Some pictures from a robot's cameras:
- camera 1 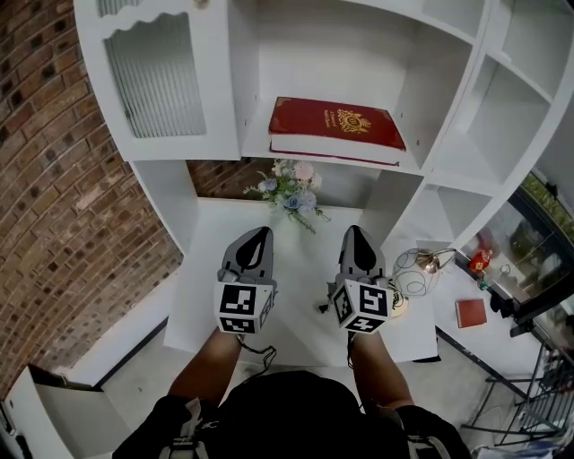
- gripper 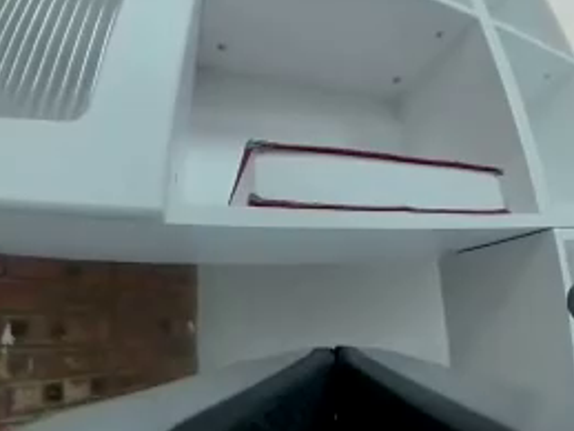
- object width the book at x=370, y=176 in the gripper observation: 52 millimetres
